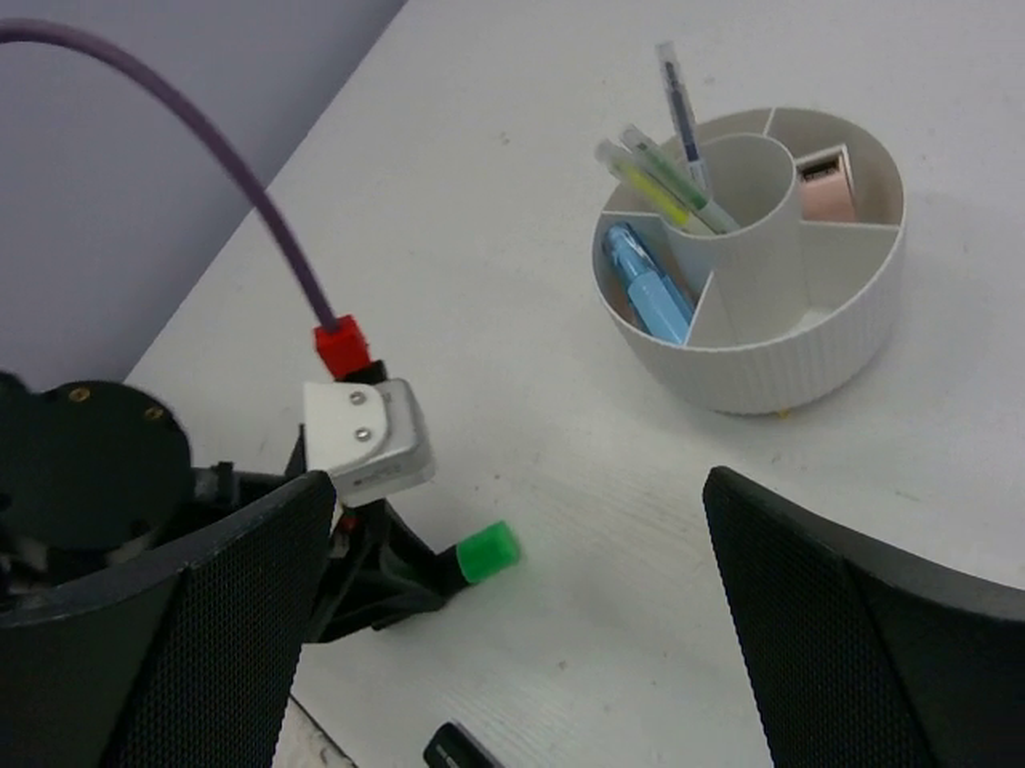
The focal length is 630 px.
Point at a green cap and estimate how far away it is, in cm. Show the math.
Pixel: (486, 549)
Edge pixels: (460, 567), (517, 537)
Apparent size = sqrt((517 - 460)^2 + (567 - 537)^2) = 64 px
Real size: about 3.7 cm
Distance = focal length * real size / apparent size = 630 * 3.7 / 64 = 36.4 cm
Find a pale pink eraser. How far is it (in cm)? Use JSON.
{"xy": [824, 184], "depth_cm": 29.8}
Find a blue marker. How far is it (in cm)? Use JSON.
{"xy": [646, 280], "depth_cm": 32.7}
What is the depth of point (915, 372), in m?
0.329
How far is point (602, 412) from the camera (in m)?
0.399
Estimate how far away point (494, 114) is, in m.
0.596
